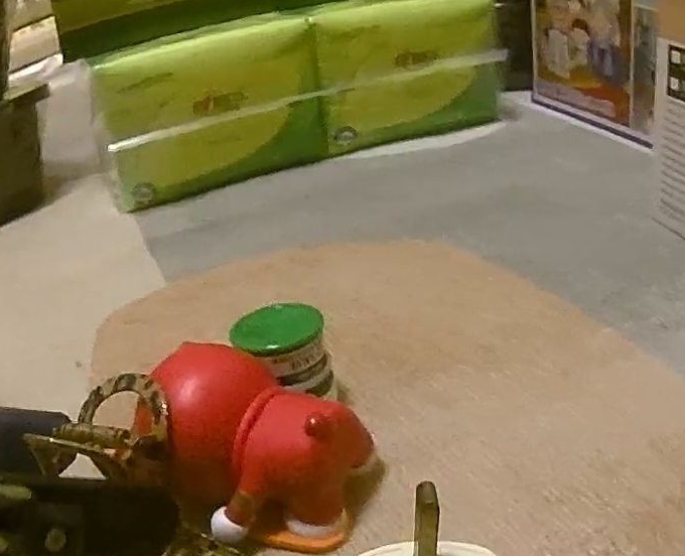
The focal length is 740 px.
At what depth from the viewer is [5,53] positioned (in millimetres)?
495

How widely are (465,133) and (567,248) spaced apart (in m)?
0.191

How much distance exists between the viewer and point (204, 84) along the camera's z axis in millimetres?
434

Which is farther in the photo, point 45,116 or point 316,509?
point 45,116

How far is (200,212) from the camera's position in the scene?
0.432 metres

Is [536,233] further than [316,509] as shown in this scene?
Yes

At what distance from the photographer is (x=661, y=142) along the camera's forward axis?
1.094 ft

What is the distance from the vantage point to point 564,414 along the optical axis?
0.228m

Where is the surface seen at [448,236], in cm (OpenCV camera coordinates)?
(5.0, -2.0, 35.6)

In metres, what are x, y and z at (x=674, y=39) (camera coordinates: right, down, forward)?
(0.142, -0.114, 0.305)

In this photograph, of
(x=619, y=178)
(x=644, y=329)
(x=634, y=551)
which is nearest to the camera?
(x=634, y=551)

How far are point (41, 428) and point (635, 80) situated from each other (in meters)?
0.406

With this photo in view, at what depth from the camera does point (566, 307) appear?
28.6 cm

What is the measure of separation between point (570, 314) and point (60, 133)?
457mm

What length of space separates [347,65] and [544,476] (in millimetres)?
328

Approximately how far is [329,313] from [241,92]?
0.198 metres

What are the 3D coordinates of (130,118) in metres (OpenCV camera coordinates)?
(-0.124, -0.097, 0.426)

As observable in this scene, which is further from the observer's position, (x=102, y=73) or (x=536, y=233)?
(x=102, y=73)

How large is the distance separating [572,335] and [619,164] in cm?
19.5

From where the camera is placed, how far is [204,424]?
194 millimetres

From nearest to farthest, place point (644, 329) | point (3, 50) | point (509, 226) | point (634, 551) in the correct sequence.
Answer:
point (634, 551), point (644, 329), point (509, 226), point (3, 50)

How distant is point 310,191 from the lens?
433mm

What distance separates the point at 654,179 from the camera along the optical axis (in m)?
0.344
